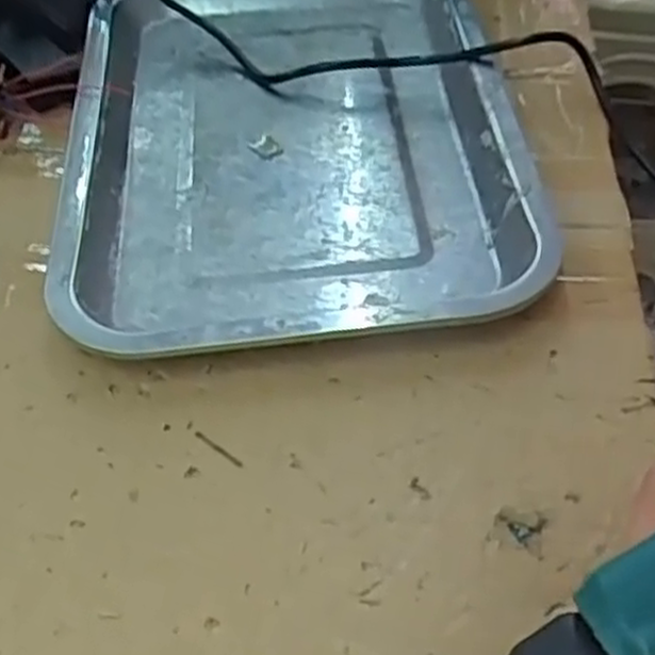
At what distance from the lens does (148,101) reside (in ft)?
1.547

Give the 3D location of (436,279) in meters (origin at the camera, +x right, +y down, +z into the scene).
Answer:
(0.047, -0.020, 0.365)

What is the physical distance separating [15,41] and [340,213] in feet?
0.773

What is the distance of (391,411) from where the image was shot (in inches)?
12.55

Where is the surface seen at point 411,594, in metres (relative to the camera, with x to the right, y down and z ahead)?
(0.027, 0.087, 0.267)

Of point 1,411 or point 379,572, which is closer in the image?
point 379,572

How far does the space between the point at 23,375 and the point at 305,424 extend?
119 millimetres

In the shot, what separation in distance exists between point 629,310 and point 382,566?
15.4 cm

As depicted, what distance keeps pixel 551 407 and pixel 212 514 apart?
13.2cm

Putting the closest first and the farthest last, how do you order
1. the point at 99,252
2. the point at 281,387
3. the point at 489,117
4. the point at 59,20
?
the point at 281,387 < the point at 99,252 < the point at 489,117 < the point at 59,20

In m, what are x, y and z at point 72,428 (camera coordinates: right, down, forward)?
(-0.097, 0.039, 0.321)

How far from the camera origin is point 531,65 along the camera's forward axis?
469 millimetres

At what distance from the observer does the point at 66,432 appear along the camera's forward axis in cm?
32.0

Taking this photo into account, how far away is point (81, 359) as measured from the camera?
13.57 inches

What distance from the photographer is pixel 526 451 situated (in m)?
0.301

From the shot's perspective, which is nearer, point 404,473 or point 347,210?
point 404,473

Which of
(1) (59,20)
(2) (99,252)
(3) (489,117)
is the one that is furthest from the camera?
(1) (59,20)

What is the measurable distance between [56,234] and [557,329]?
8.53 inches

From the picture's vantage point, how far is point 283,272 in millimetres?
373

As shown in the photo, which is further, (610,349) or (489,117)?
(489,117)

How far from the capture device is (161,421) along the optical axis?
0.322m

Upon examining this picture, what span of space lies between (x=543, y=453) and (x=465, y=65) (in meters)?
0.233

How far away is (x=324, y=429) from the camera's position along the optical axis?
0.315 meters
